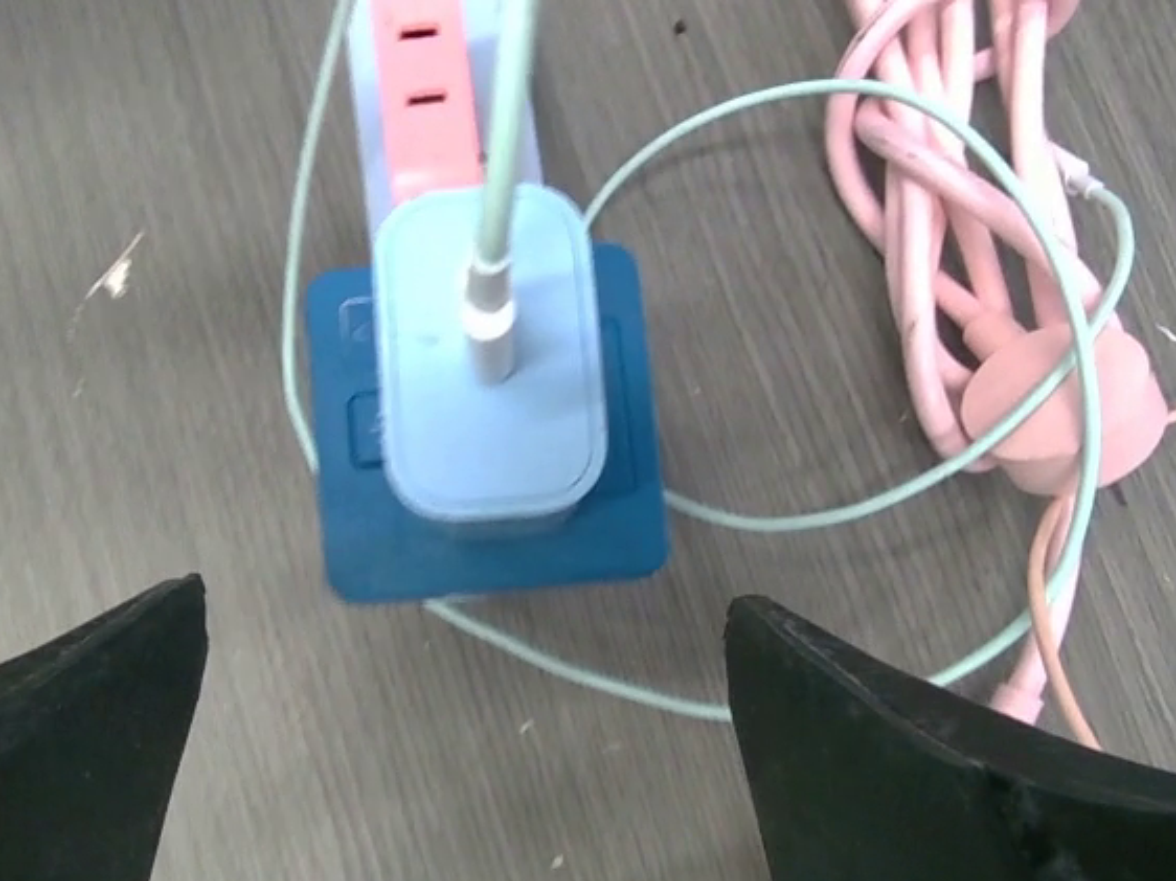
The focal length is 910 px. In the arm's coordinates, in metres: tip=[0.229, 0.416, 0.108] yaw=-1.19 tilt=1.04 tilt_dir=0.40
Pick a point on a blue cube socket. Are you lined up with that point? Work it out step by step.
Blue cube socket: pixel (398, 559)
Where the gripper would land if lowered vertically: (461, 607)
Offset right in the picture ≈ -0.011 m
Offset up in the picture ≈ 0.008 m
Picture right, in the arm's axes = (cos(yaw), sin(yaw)) = (cos(-1.19), sin(-1.19)) = (0.372, -0.928)
Picture up, in the arm's axes = (-sin(yaw), cos(yaw)) = (0.928, 0.372)
Move = offset right * picture right + offset up * picture up = -0.011 * (0.372, -0.928) + 0.008 * (0.928, 0.372) = (0.003, 0.013) m
Goal = tip + move = (0.229, 0.416) + (0.003, 0.013) = (0.232, 0.429) m
Distance to move = sqrt(0.003^2 + 0.013^2) = 0.013 m
Lined up (within 0.02 m)? 0.013 < 0.02, so yes
